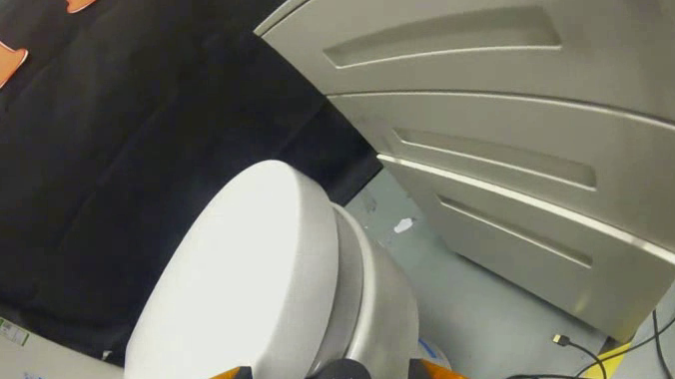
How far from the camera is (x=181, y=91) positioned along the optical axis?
1.853 feet

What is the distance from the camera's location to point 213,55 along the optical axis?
568 mm

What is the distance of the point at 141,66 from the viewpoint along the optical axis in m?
0.505

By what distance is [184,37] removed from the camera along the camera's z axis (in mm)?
525

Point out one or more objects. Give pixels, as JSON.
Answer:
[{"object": "pale floor", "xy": [479, 301]}, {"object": "grey ribbed panel", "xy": [529, 122]}, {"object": "white toilet lid", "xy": [240, 291]}]

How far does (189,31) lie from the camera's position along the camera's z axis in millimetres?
524

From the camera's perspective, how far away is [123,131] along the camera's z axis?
20.97 inches

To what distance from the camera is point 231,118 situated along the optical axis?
63.7 cm

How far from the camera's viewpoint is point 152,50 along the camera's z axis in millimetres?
504
